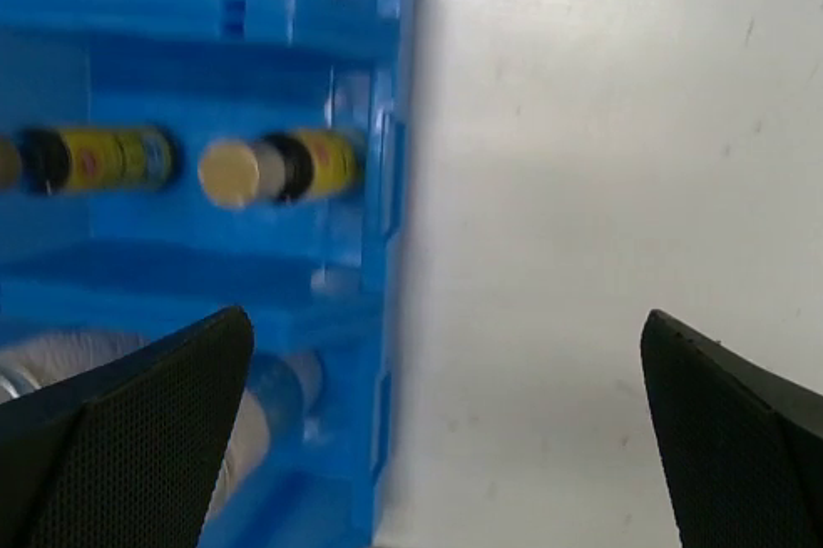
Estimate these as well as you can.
1. Which direction and how far sideways to align the fingertips with the blue bin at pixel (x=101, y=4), in mm?
174 millimeters left
2. Robot self-check: advance 300 millimeters in gripper direction; still short of the blue bin? (yes/no)
no
